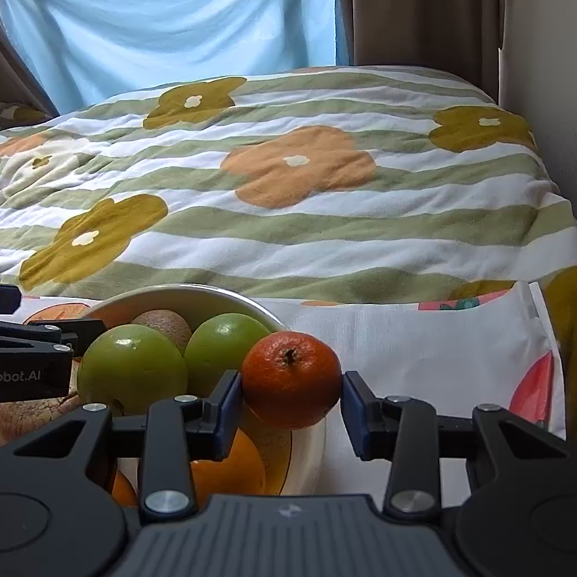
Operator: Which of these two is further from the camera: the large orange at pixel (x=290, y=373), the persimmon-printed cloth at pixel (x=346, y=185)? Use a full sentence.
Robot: Seen from the camera, of the large orange at pixel (x=290, y=373) and the persimmon-printed cloth at pixel (x=346, y=185) the further one is the persimmon-printed cloth.
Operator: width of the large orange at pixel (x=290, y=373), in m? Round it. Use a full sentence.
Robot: In reality, the large orange at pixel (x=290, y=373) is 0.03 metres wide.
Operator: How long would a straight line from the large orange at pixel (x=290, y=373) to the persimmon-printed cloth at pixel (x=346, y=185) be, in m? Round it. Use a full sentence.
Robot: The direct distance between the large orange at pixel (x=290, y=373) and the persimmon-printed cloth at pixel (x=346, y=185) works out to 0.61 metres.
